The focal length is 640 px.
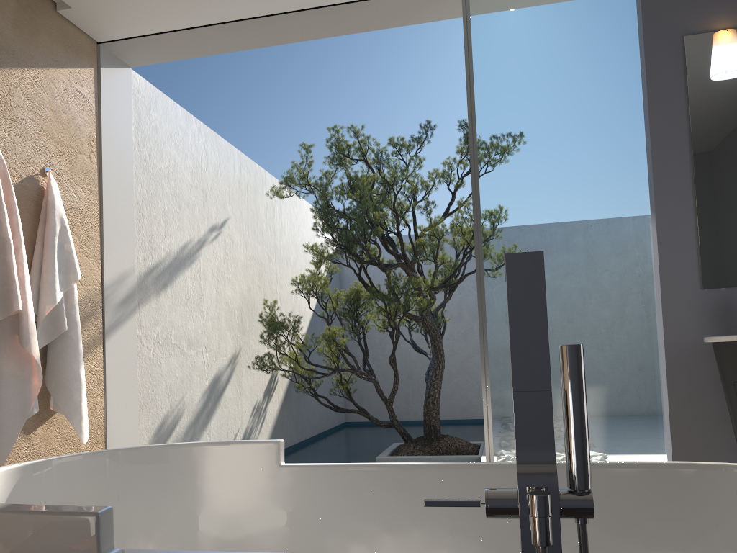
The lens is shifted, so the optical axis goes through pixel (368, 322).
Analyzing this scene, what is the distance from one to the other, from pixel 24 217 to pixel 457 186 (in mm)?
3661

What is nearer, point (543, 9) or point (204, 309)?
point (543, 9)

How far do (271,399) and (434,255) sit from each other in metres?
2.36

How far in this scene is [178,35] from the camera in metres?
3.96

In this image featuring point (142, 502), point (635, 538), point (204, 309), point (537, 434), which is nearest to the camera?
point (537, 434)

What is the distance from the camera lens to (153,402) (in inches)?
174

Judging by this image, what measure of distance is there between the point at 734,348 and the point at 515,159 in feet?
4.85

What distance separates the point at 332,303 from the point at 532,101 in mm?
3596

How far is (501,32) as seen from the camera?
3.49m

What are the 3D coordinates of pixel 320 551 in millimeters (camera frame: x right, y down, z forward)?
(-138, 660, 1835)

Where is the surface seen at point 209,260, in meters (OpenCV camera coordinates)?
(-1.35, -0.53, 5.38)

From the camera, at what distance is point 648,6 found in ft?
10.6

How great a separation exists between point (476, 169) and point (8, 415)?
8.76 feet

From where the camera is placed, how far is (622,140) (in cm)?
333

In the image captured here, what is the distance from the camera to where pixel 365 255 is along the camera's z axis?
632 centimetres

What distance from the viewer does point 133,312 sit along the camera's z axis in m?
4.23

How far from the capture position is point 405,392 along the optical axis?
30.9ft

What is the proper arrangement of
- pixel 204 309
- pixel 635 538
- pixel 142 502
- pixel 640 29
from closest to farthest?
pixel 635 538
pixel 142 502
pixel 640 29
pixel 204 309

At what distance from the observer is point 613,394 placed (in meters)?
3.29

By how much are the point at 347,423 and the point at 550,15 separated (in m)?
7.03

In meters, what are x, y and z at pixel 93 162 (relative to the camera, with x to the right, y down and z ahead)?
(-1.69, -0.98, 3.90)

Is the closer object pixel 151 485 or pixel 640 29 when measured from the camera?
pixel 151 485
